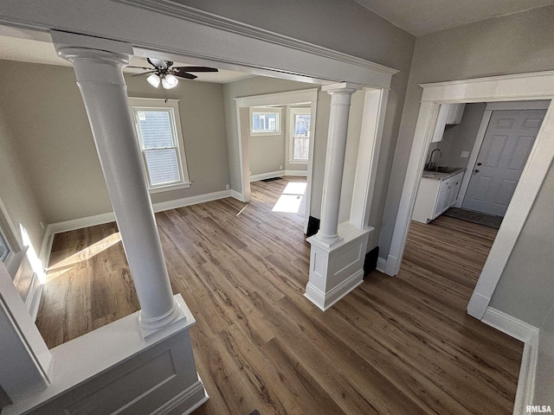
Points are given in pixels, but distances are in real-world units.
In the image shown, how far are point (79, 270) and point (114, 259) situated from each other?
0.38 metres

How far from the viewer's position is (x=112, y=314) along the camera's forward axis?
223cm

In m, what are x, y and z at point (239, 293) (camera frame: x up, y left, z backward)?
(-0.96, 0.42, -2.48)

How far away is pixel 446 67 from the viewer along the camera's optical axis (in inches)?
77.2

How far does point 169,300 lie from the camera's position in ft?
4.13

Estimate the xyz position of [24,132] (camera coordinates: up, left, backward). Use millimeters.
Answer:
(1057, 3560, -3133)

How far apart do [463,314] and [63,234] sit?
561 centimetres

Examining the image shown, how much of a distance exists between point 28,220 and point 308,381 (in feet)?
12.2

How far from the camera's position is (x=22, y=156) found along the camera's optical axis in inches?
124

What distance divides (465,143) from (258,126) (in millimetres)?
4998

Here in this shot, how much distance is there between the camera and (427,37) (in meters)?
2.01

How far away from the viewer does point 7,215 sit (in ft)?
7.13

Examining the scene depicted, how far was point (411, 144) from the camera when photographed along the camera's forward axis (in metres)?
2.29

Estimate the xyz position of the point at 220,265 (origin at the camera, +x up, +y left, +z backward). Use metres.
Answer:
(-0.78, 0.76, -2.96)

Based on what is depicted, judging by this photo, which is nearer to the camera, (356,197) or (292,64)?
(292,64)

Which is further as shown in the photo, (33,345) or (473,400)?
(473,400)

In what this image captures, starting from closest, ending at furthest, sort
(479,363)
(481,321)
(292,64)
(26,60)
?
(292,64) < (479,363) < (481,321) < (26,60)

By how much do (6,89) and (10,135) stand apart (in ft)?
1.94

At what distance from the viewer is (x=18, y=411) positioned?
0.89 m

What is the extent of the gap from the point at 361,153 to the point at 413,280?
1703 mm

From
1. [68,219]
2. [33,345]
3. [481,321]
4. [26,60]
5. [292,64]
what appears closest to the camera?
[33,345]

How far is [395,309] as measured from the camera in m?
2.28
